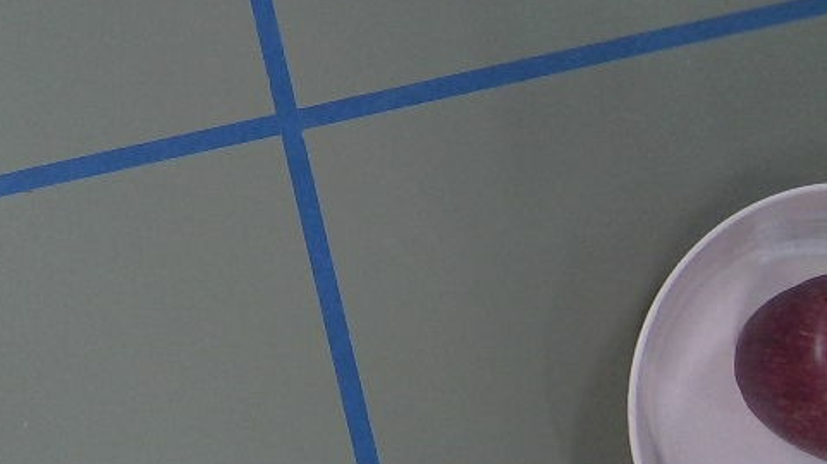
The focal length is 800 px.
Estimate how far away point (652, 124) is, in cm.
37.1
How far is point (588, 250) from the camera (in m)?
0.367
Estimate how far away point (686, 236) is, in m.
0.368
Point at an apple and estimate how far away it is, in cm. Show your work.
Location: (822, 370)
Opposite edges: (808, 280), (808, 452)
Size in the image = 452 − 280 = 172 px
Actual size ≈ 6.8 cm
Distance = focal length × actual size ÷ size in the image = 800 × 6.8 ÷ 172 = 31.6 cm
